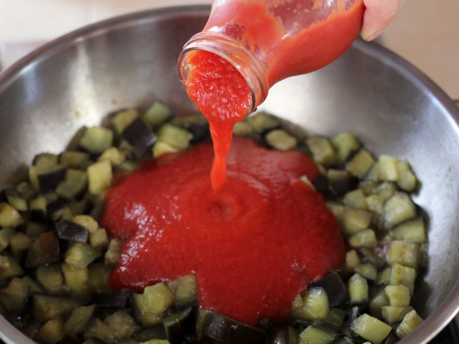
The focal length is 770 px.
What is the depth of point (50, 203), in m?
0.46
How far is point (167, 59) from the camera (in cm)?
51.0
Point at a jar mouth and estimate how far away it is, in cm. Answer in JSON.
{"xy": [231, 57], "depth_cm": 34.4}
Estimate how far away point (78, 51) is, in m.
0.49
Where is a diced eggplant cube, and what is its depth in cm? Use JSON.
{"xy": [51, 306], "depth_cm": 40.9}
